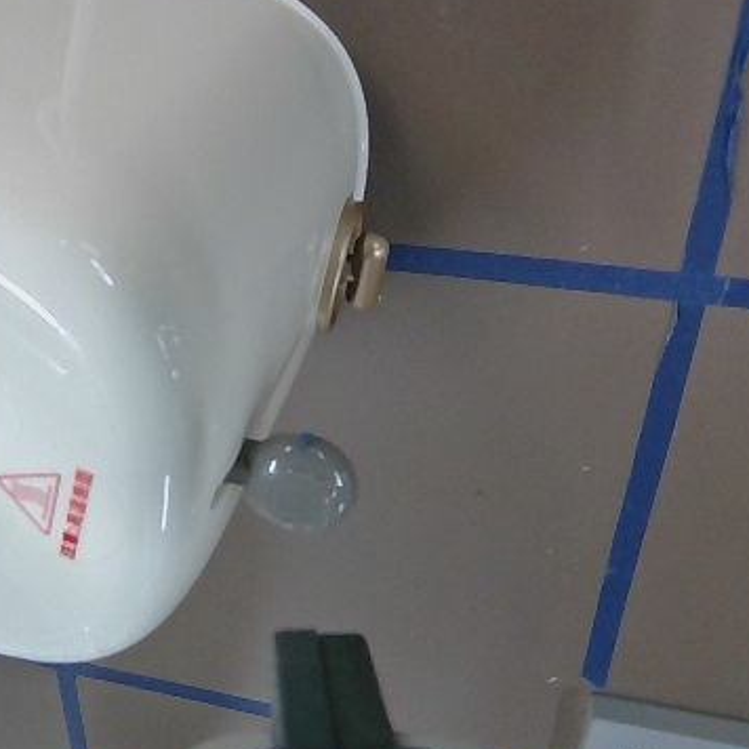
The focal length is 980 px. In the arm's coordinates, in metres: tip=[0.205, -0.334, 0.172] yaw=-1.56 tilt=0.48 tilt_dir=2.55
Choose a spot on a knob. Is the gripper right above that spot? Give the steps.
Knob: at (301, 476)
Going straight down, the gripper lands at: (443, 250)
Offset right in the image ~ -0.014 m
Offset up in the image ~ 0.008 m, ignoring height (the point only appears below the landing spot because of the viewpoint)
Image right, in the arm's axes = (cos(yaw), sin(yaw)) = (cos(-1.56), sin(-1.56)) = (0.011, -1.000)
Image up, in the arm's axes = (-sin(yaw), cos(yaw)) = (1.000, 0.011)
Move = offset right * image right + offset up * image up = -0.014 * (0.011, -1.000) + 0.008 * (1.000, 0.011) = (0.008, 0.014) m
Goal = tip + move = (0.205, -0.334) + (0.008, 0.014) = (0.213, -0.320) m
Length of the move = sqrt(0.008**2 + 0.014**2) = 0.016 m
Lined up (within 0.02 m)? 0.016 < 0.02, so yes
